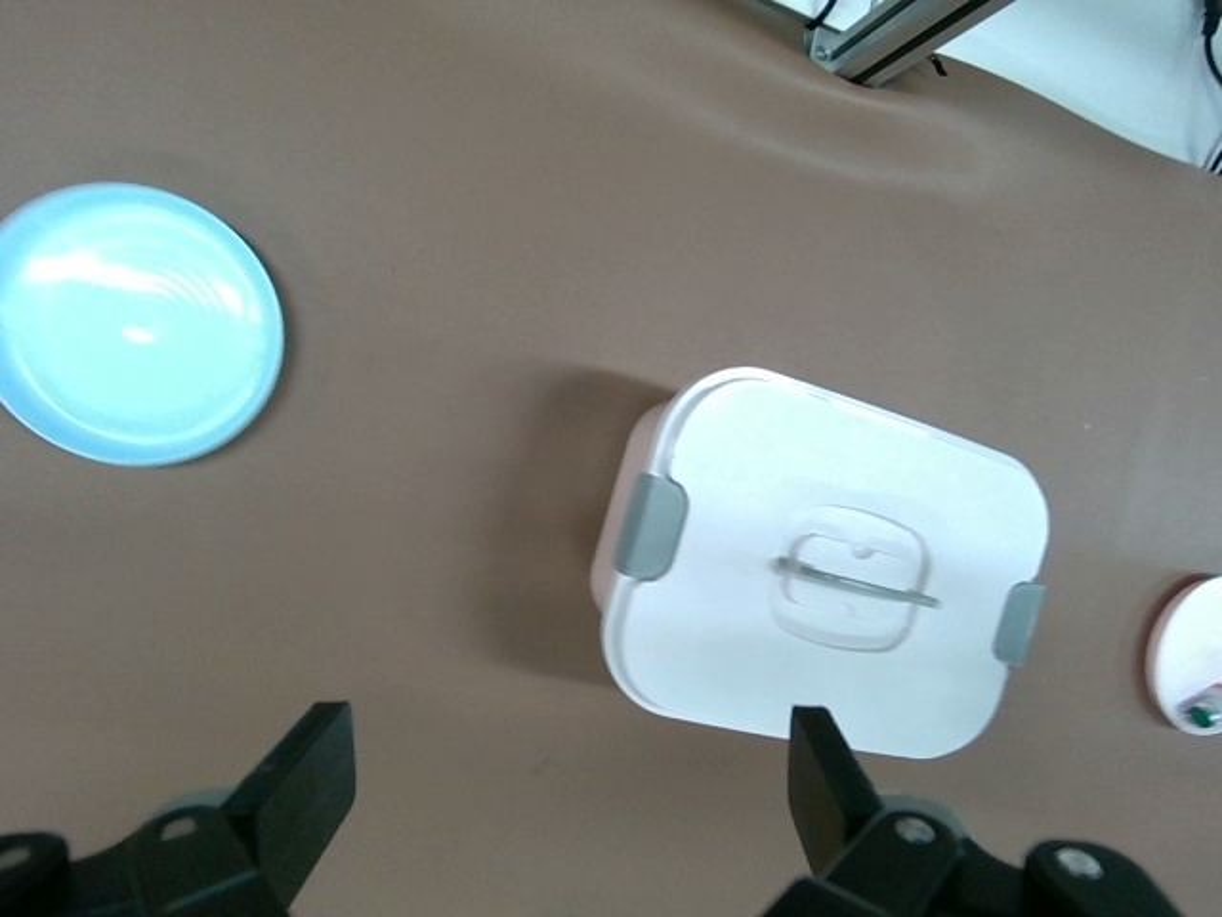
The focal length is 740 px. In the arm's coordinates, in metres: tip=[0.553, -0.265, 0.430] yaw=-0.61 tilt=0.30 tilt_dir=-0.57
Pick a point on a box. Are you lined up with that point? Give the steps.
Box: pixel (821, 554)
Going straight down, the gripper lands at: (438, 508)
Offset right in the image ≈ 0.243 m
Offset up in the image ≈ -0.027 m
Image right, in the arm's axes = (cos(yaw), sin(yaw)) = (cos(-0.61), sin(-0.61)) = (0.820, -0.573)
Image up, in the arm's axes = (-sin(yaw), cos(yaw)) = (0.573, 0.820)
Move = offset right * image right + offset up * image up = 0.243 * (0.820, -0.573) + (-0.027) * (0.573, 0.820) = (0.184, -0.161) m
Goal = tip + move = (0.553, -0.265) + (0.184, -0.161) = (0.737, -0.426) m
Length of the move = sqrt(0.184^2 + (-0.161)^2) = 0.244 m
Lined up (within 0.02 m)? 0.244 >= 0.02, so no
